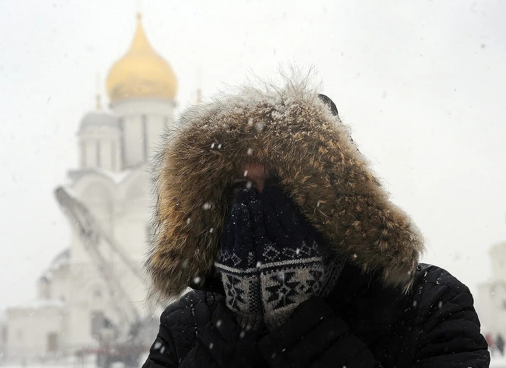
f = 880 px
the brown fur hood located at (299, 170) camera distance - 5 ft
